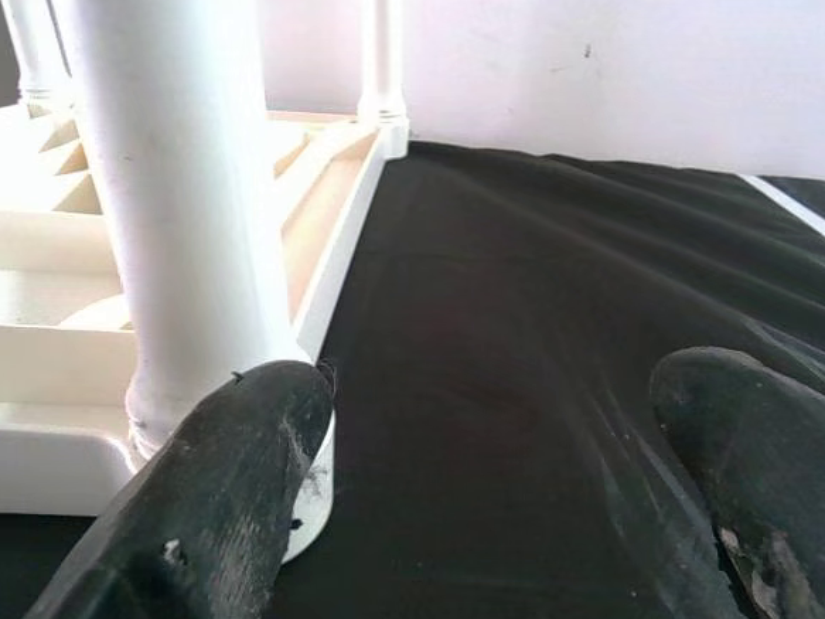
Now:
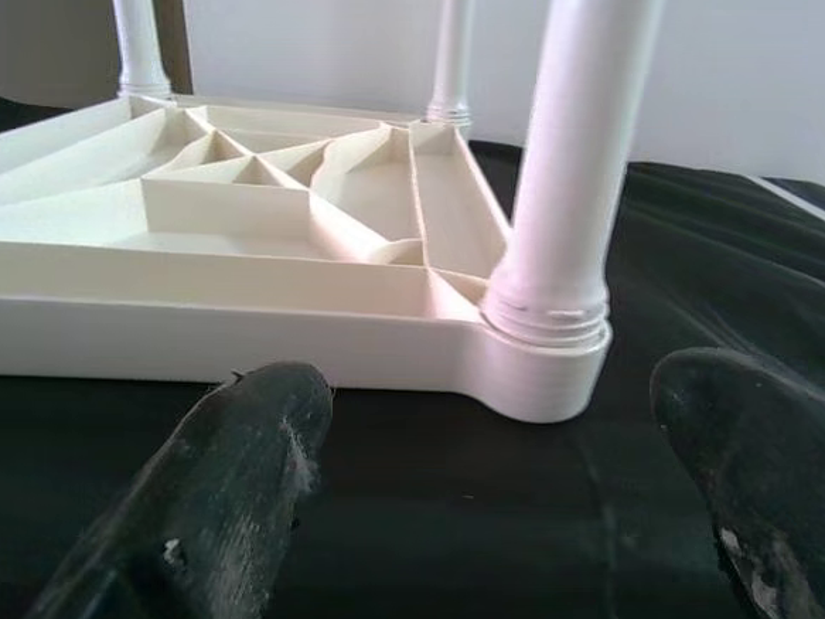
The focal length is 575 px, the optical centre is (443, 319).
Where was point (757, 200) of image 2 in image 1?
[739, 207]
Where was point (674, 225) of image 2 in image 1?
[612, 244]
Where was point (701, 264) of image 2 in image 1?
[619, 298]
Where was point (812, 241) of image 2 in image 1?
[788, 261]
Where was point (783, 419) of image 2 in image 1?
on the gripper
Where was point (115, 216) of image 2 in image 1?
out of view
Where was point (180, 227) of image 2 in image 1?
out of view
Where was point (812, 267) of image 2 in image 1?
[771, 299]
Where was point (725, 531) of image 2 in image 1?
on the gripper
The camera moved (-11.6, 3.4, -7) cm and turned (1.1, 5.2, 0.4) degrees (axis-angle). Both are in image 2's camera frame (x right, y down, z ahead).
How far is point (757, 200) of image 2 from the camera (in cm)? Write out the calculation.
In image 1: (739, 207)
Lens distortion: small
Corrected for the turn = (739, 207) rotated by (-1.1, -5.2, -0.4) degrees = (674, 221)
Disparity in x = 674 - 757 = -83 px
Pixels from centre = 674 - 443 = 231 px
Depth = (focal length · move right - pixels from centre · move ahead) / disparity = (575 · (-11.6) - 231 · (-7)) / (-83) = (-6670 - (-1617)) / (-83) = -5053 / (-83) = 60.9 cm
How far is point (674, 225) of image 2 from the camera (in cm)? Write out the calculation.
In image 1: (612, 244)
Lens distortion: small
Corrected for the turn = (612, 244) rotated by (-1.1, -5.2, -0.4) degrees = (556, 256)
Disparity in x = 556 - 674 = -118 px
Pixels from centre = 556 - 443 = 113 px
Depth = (focal length · move right - pixels from centre · move ahead) / disparity = (575 · (-11.6) - 113 · (-7)) / (-118) = (-6670 - (-791)) / (-118) = -5879 / (-118) = 49.8 cm
